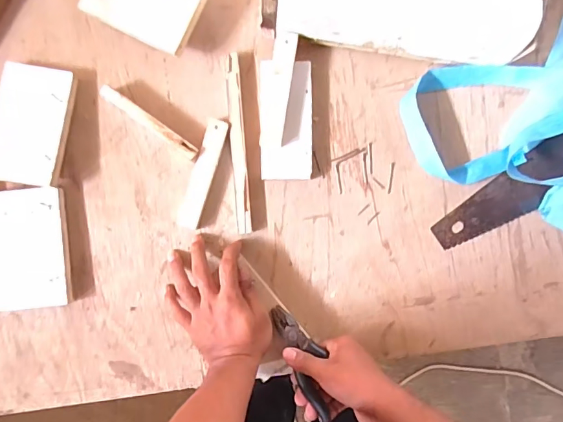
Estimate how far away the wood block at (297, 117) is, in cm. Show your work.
Endpoints: (271, 60), (273, 179)
Actual size ≈ 15.5 cm
Size in pixels = sqrt((273 - 271)^2 + (179 - 60)^2) = 119 px
Focal length ≈ 440 px
Depth = focal length * actual size / size in pixels = 440 * 15.5 / 119 = 57.3 cm
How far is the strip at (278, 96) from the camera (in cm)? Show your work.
Endpoints: (282, 31), (264, 147)
Actual size ≈ 14.7 cm
Size in pixels = sqrt((282 - 264)^2 + (147 - 31)^2) = 117 px
Depth = focal length * actual size / size in pixels = 440 * 14.7 / 117 = 55.3 cm
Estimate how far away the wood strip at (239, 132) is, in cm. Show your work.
Endpoints: (231, 53), (245, 233)
Actual size ≈ 23.6 cm
Size in pixels = sqrt((245 - 231)^2 + (233 - 53)^2) = 181 px
Depth = focal length * actual size / size in pixels = 440 * 23.6 / 181 = 57.4 cm
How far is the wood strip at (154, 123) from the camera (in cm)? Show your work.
Endpoints: (100, 88), (196, 157)
Actual size ≈ 15.2 cm
Size in pixels = sqrt((196 - 100)^2 + (157 - 88)^2) = 118 px
Depth = focal length * actual size / size in pixels = 440 * 15.2 / 118 = 56.7 cm
